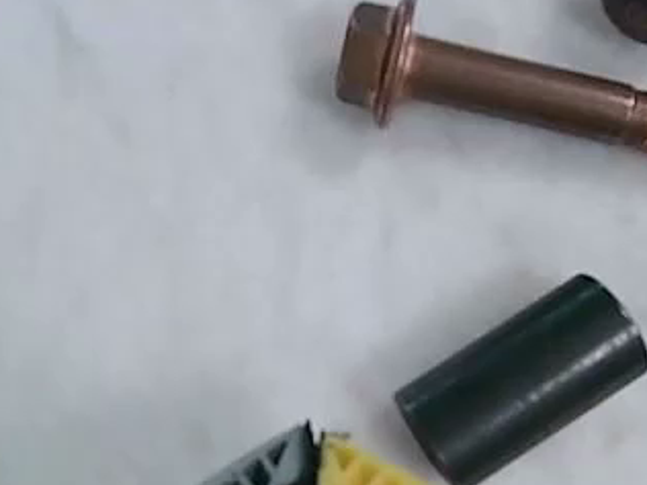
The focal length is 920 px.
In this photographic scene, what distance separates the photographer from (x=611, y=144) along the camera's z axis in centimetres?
15.1

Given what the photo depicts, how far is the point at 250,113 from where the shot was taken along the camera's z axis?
0.517ft

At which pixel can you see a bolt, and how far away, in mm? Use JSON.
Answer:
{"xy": [566, 86], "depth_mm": 145}

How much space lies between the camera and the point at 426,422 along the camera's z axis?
13.8 cm

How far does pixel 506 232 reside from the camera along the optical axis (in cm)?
14.9

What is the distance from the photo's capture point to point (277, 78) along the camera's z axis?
0.158 m

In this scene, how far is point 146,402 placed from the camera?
0.152 metres

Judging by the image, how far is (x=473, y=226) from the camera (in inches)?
5.90

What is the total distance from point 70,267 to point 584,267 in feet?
0.282

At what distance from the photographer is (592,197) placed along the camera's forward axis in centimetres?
15.0

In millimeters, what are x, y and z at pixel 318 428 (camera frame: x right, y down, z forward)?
(-1, 30, 148)

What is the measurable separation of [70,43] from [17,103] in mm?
14

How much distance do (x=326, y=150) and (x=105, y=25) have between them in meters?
0.047

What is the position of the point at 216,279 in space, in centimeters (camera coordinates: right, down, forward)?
(-1.8, 0.6, 15.5)

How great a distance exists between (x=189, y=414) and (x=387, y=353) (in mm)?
34
